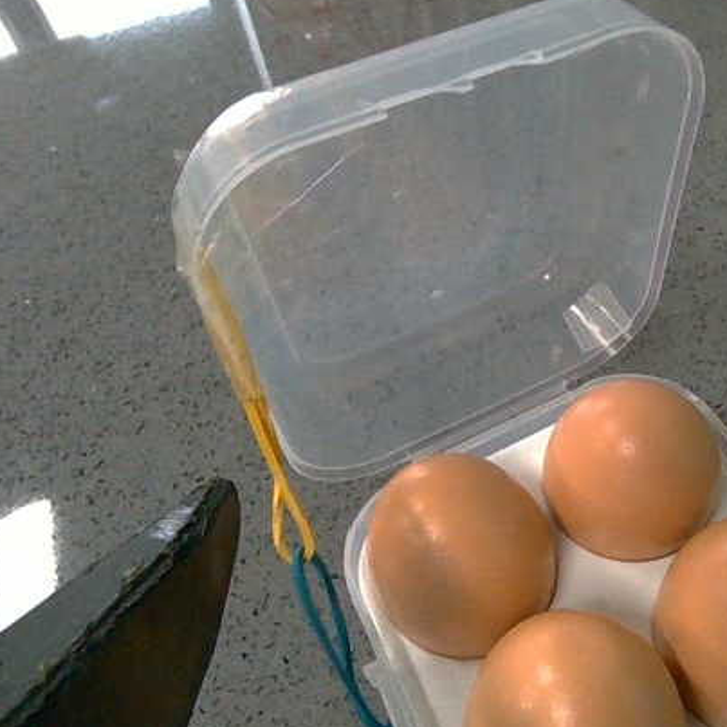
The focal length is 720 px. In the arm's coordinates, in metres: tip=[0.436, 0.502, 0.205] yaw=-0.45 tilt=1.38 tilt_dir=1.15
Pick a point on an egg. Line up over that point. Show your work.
Egg: pixel (459, 549)
Where the gripper would land: (534, 647)
Gap right in the image ≈ -0.014 m
Gap up in the image ≈ 0.022 m
Image right, in the arm's axes = (cos(yaw), sin(yaw)) = (cos(-0.45), sin(-0.45)) = (0.900, -0.435)
Image up, in the arm's axes = (-sin(yaw), cos(yaw)) = (0.435, 0.900)
Move = gap right × image right + gap up × image up = -0.014 × (0.900, -0.435) + 0.022 × (0.435, 0.900) = (-0.003, 0.026) m
Goal = tip + move = (0.436, 0.502) + (-0.003, 0.026) = (0.433, 0.528) m
Distance to move = √((-0.003)² + 0.026²) = 0.026 m
Lined up before moving (within 0.02 m)? 0.026 ≥ 0.02, so no
